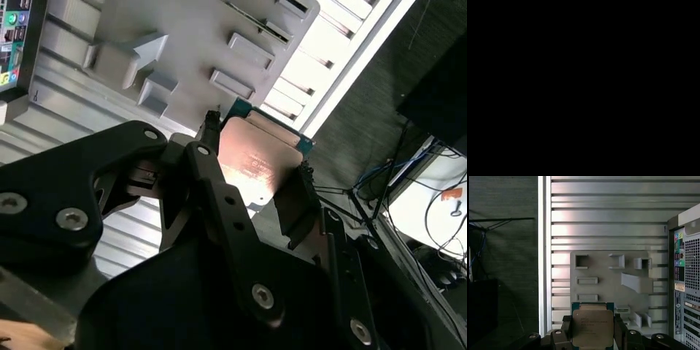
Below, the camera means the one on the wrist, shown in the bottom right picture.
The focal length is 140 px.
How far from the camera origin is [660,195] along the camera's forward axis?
1.313 feet

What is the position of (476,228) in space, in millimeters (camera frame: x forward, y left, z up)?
(1044, 788, 263)

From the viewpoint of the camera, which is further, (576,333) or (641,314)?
(641,314)

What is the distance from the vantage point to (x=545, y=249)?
15.94 inches

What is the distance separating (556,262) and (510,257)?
1.021m

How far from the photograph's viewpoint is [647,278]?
0.841 ft

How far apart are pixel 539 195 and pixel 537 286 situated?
97.0 cm

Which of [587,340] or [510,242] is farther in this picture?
[510,242]

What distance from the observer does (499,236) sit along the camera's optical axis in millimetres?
1254

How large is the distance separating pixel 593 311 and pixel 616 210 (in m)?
0.332

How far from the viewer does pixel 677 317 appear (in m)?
0.385

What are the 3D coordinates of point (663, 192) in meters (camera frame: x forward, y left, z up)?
(0.400, -0.226, 0.204)

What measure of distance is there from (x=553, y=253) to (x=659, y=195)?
0.339 metres

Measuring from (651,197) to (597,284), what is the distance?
0.287 meters

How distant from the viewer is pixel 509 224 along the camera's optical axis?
1.254m

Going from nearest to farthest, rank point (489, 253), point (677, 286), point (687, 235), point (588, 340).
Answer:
1. point (588, 340)
2. point (687, 235)
3. point (677, 286)
4. point (489, 253)

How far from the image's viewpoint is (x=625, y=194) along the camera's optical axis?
0.400m

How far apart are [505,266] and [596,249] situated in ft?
3.662

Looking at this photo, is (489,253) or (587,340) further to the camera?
(489,253)

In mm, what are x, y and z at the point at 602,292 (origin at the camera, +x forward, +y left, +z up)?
(393, -52, -75)

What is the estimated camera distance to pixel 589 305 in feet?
0.533

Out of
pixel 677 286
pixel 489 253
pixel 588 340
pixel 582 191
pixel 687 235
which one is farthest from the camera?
pixel 489 253

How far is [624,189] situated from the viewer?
0.400 metres
